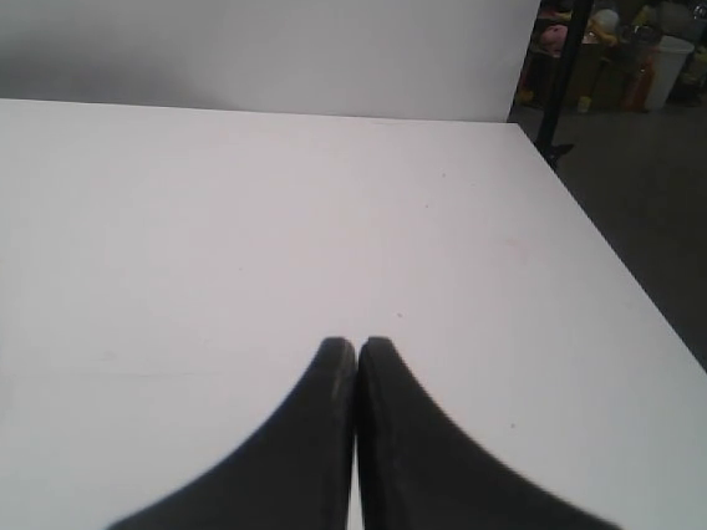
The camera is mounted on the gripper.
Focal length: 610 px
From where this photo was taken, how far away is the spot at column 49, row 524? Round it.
Estimated at 0.28 metres.

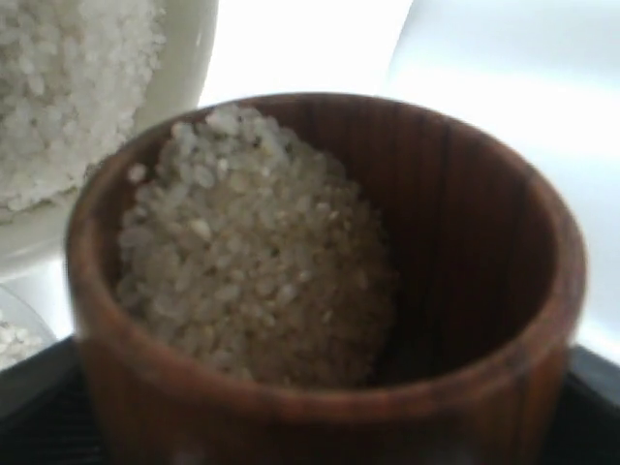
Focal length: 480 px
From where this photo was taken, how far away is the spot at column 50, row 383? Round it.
Estimated at 0.07 metres.

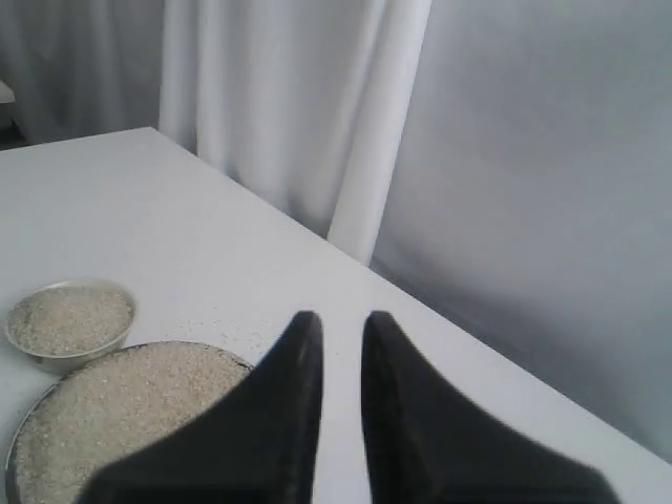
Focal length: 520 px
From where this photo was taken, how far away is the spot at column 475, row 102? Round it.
Estimated at 0.65 metres.

